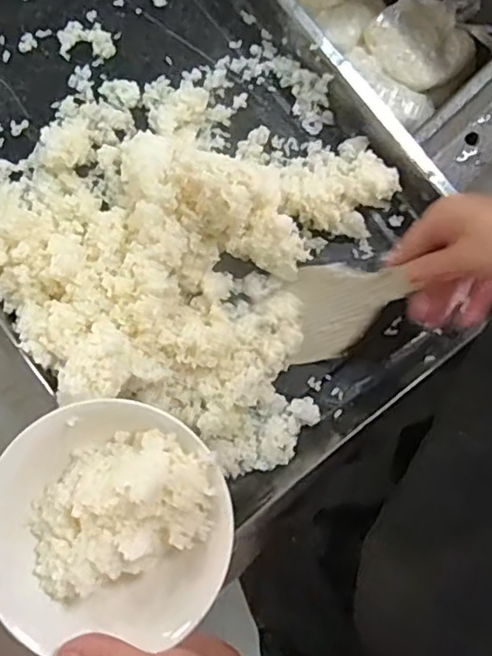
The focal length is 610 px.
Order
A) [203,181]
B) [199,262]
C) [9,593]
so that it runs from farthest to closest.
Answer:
[199,262], [203,181], [9,593]

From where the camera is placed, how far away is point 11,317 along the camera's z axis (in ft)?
1.728

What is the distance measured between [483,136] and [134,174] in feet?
1.184

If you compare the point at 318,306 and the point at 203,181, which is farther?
the point at 318,306

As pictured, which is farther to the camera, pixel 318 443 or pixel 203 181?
pixel 318 443

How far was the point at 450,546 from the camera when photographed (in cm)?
30.6

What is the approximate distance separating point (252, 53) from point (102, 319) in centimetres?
29.5

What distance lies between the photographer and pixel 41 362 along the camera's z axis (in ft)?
1.681

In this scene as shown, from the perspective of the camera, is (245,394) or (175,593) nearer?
(175,593)

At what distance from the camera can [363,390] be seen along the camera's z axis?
1.877 ft

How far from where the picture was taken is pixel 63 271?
1.692 ft

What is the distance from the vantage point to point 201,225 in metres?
0.534

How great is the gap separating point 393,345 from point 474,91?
11.05 inches

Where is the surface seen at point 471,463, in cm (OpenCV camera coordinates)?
(11.6, 6.8, 33.7)

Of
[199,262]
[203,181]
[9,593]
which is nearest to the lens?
[9,593]

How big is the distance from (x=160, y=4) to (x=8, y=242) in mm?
283

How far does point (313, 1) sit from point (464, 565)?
0.792 metres

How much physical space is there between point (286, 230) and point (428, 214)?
120 millimetres

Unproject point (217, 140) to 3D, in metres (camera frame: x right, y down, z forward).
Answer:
(-0.029, -0.184, 0.577)

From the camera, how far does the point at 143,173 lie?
501 millimetres

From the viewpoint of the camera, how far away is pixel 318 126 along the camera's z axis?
1.885ft

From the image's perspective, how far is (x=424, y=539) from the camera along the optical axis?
0.320m

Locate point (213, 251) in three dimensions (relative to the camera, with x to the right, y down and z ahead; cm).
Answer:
(-3.2, -7.2, 55.0)
